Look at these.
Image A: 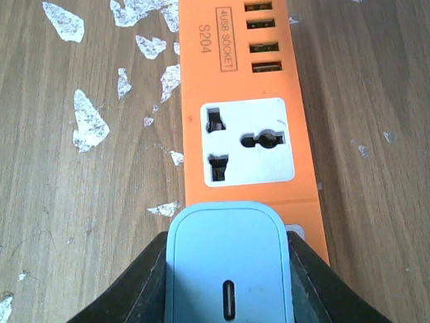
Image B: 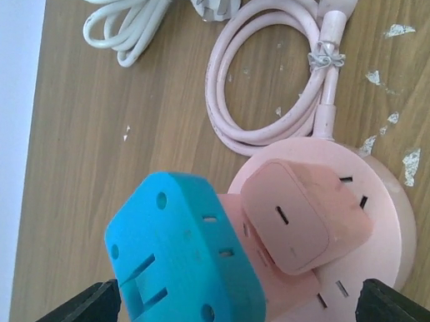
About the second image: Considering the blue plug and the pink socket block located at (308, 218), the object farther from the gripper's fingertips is the pink socket block.
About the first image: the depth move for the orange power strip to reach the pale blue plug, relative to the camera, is closer
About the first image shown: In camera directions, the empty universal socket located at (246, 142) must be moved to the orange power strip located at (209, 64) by 1.5 cm left, 3.3 cm up and 0.9 cm forward.
